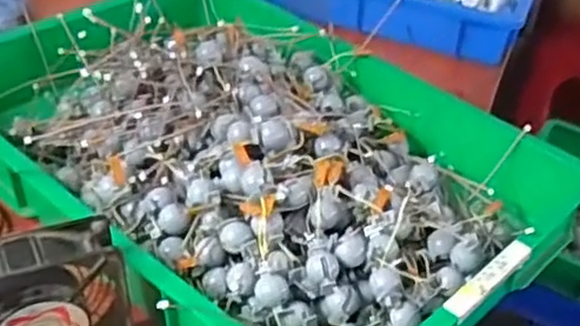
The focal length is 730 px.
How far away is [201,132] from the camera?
27.39 inches

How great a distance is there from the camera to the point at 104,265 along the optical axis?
0.502 m

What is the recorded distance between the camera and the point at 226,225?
0.580 meters

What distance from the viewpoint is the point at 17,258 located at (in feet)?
1.588

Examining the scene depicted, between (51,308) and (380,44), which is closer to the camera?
(51,308)

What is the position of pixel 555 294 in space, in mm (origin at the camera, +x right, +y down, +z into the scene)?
(419, 207, 1113)

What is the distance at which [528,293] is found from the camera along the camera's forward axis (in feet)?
3.742

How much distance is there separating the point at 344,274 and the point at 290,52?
345mm

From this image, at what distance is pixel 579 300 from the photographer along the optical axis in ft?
3.560

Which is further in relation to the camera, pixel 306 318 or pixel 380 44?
pixel 380 44

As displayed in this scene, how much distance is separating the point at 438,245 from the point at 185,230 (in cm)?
20.9

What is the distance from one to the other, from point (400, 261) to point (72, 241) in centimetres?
24.5

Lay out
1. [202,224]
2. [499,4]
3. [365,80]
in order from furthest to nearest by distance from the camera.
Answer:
[499,4] > [365,80] > [202,224]

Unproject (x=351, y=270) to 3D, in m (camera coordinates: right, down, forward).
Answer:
(0.048, 0.083, 0.565)

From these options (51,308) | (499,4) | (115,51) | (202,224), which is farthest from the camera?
(499,4)

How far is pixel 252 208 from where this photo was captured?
0.572m

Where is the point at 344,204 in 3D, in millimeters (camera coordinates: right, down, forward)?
(46, 35, 611)

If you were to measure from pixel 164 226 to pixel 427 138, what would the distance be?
0.331 m

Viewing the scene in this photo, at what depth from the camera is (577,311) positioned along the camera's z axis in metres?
1.107

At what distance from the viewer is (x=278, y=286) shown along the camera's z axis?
54.3 centimetres

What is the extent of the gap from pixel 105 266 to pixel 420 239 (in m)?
0.266

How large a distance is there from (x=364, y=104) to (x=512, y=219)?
19.8 centimetres

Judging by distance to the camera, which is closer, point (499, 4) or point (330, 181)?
point (330, 181)
